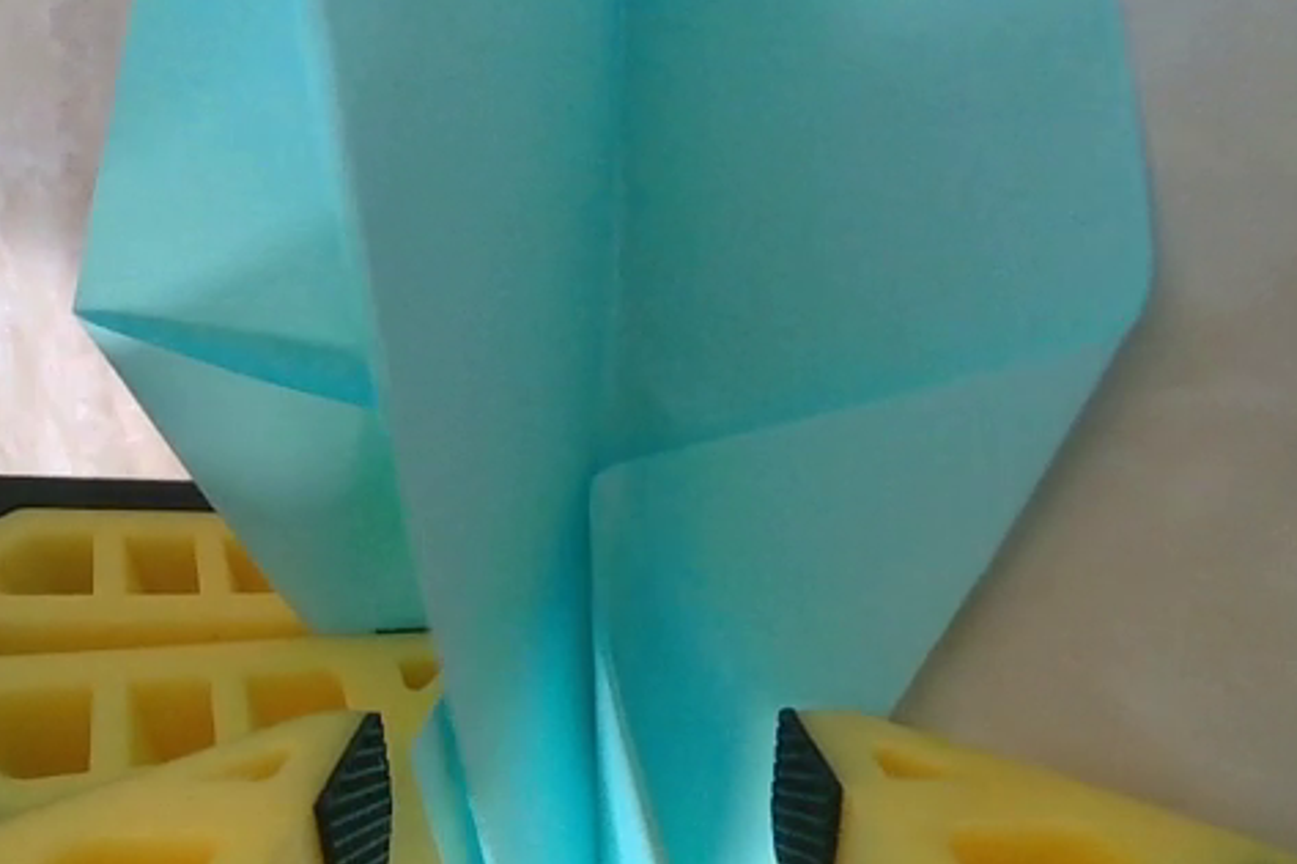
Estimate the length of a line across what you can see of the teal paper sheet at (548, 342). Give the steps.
Actual span ≈ 8.5 cm
Edges: (102, 342), (1117, 342)
Apparent span = 1117 − 102 = 1015 px
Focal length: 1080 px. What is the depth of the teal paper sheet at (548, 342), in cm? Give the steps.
Distance from the camera = focal length × actual span ÷ apparent span = 1080 × 8.5 ÷ 1015 = 9.0 cm
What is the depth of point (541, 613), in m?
0.102
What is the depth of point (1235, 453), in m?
0.074
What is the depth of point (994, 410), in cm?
8.2
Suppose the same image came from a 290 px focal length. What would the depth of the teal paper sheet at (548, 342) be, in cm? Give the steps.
Distance from the camera = focal length × actual span ÷ apparent span = 290 × 8.5 ÷ 1015 = 2.4 cm
